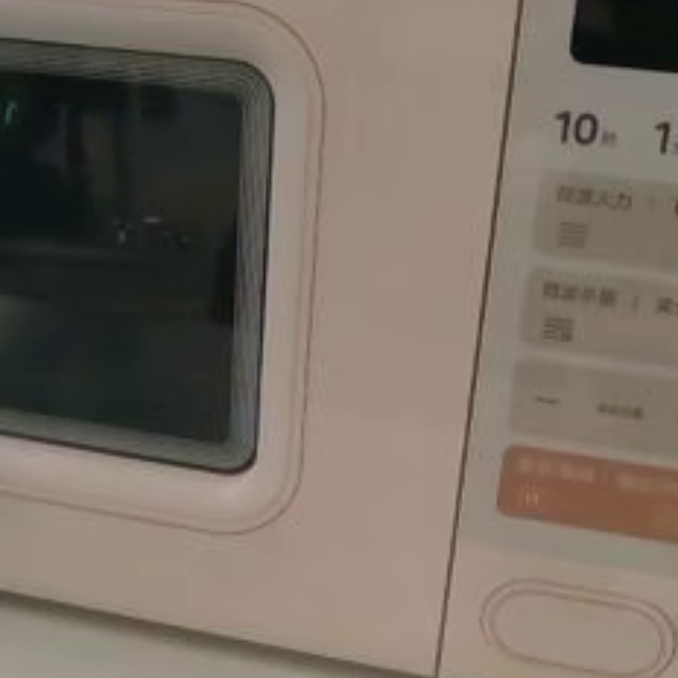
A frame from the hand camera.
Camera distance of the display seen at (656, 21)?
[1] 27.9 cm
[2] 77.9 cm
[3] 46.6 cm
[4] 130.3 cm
[1]
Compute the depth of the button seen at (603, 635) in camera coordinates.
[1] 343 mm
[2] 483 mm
[1]
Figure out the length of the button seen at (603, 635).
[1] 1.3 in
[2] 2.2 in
[2]
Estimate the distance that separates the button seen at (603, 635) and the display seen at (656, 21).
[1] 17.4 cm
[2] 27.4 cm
[1]
